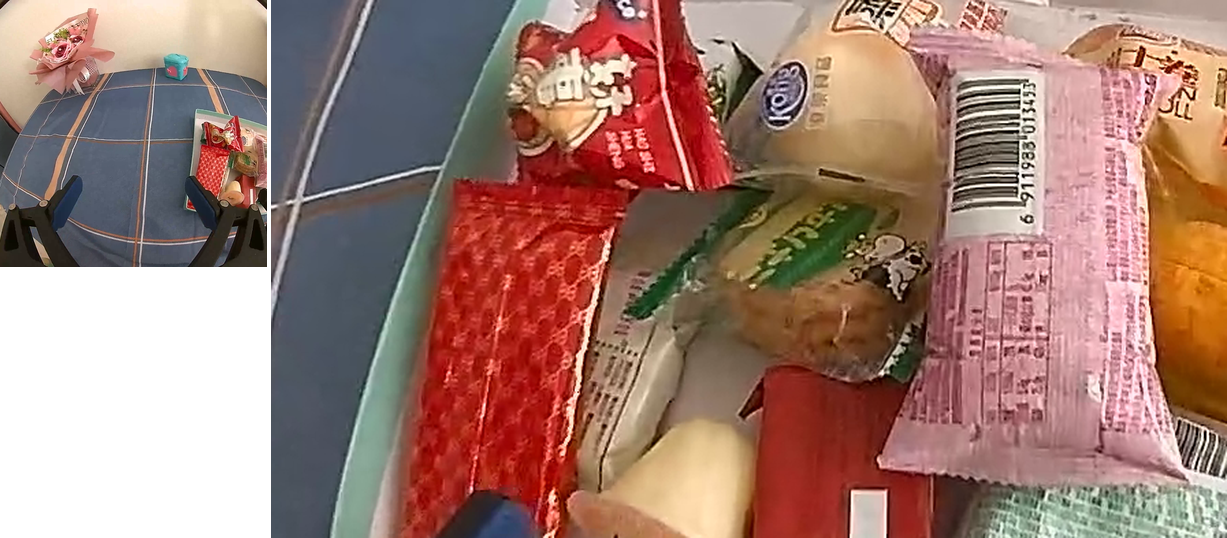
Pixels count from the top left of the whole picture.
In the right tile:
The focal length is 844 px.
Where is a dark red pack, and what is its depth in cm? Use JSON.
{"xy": [841, 533], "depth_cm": 17.9}
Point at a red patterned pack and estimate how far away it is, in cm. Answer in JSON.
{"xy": [500, 341], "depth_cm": 19.9}
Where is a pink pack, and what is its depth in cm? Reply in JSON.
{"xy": [1032, 258], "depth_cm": 16.3}
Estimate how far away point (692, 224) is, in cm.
23.0
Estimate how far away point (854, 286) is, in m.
0.187
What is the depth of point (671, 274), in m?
0.209
